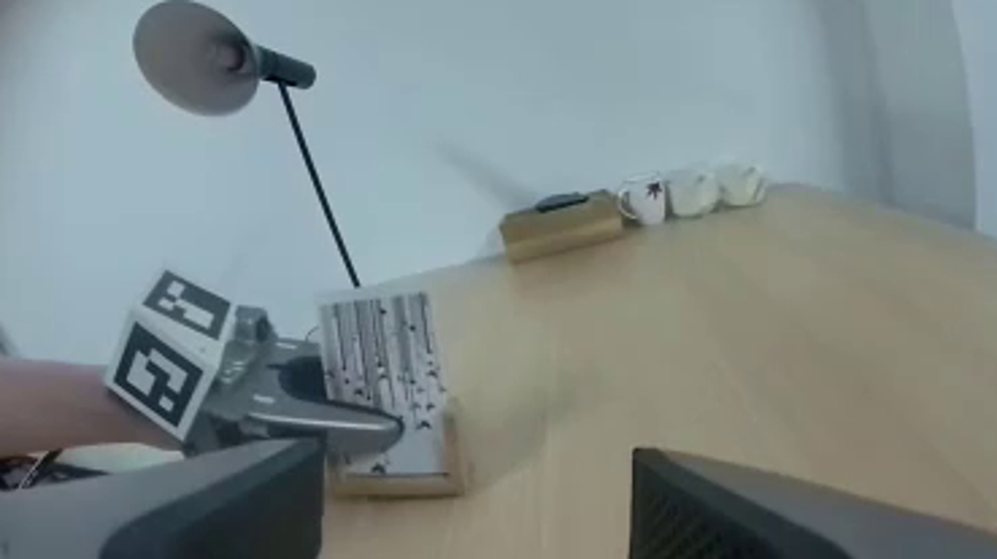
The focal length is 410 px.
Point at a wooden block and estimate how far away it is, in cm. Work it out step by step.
Pixel: (533, 236)
Edge pixels: (505, 240), (617, 212)
Size in pixels = sqrt((617 - 505)**2 + (240 - 212)**2) = 115 px
True size ~ 21.9 cm
Depth = focal length * true size / size in pixels = 410 * 21.9 / 115 = 78.1 cm
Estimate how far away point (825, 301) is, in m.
0.325
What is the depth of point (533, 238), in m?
0.772
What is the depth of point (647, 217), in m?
0.759
